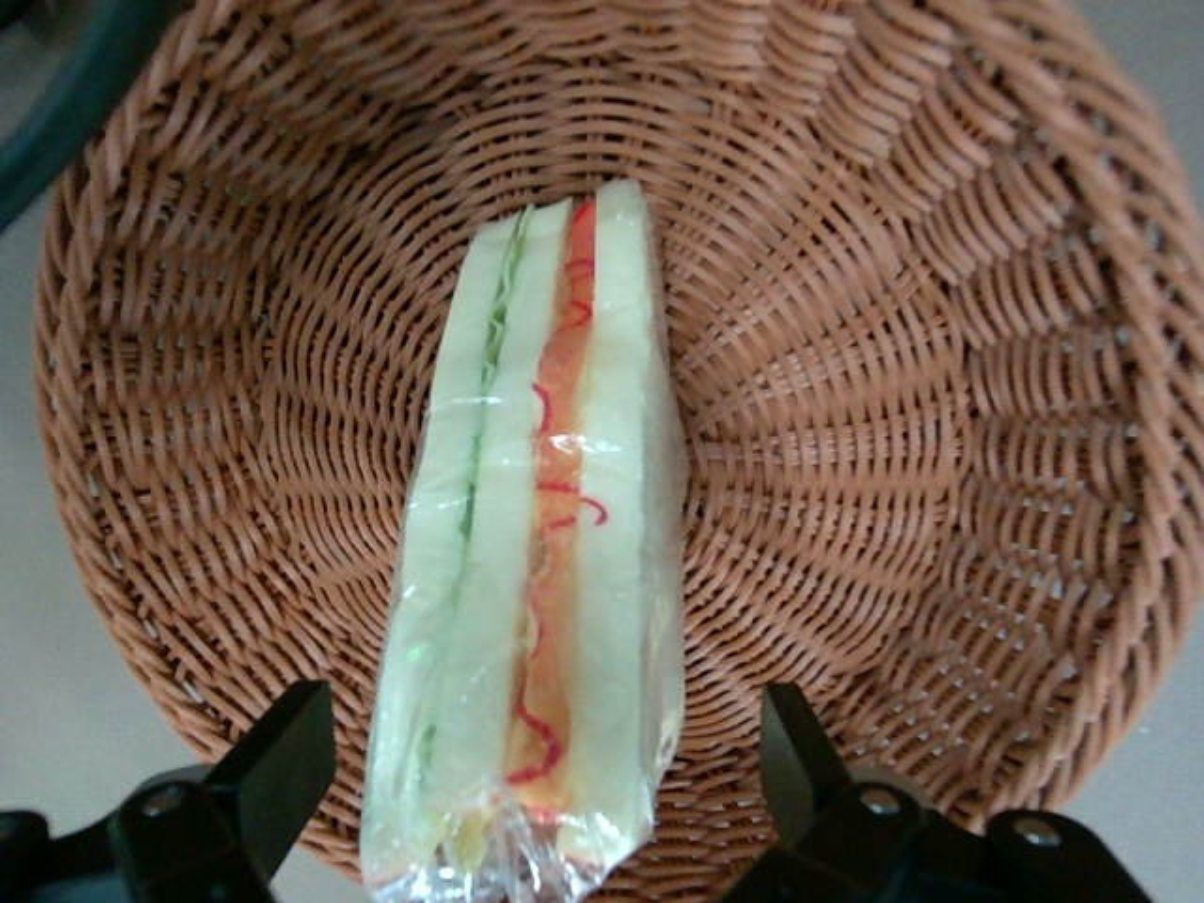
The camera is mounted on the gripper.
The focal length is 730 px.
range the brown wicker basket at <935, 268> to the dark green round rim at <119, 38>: 24.2 centimetres
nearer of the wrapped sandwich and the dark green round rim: the wrapped sandwich
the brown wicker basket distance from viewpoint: 18.7 centimetres
